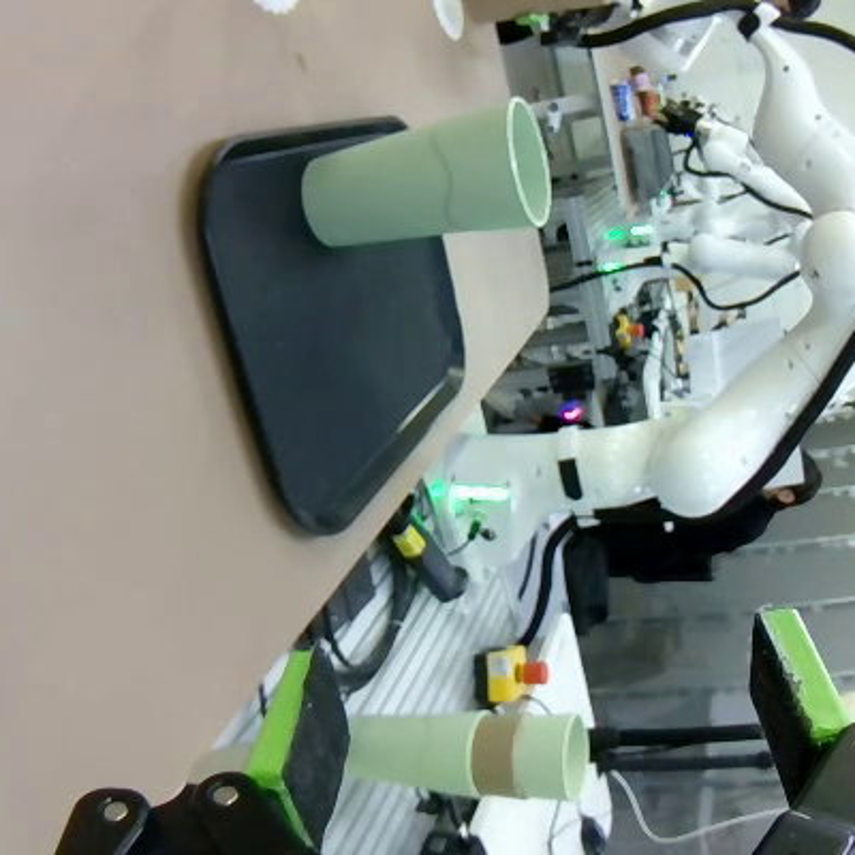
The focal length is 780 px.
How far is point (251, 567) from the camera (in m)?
0.430
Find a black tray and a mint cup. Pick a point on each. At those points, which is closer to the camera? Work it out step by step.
Black tray: pixel (343, 336), depth ≈ 56.3 cm
Mint cup: pixel (471, 172), depth ≈ 47.5 cm
Compare the depths: 47.5 < 56.3
Closer to the camera: mint cup
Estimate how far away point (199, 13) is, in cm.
42.8
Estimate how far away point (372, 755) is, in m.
0.684
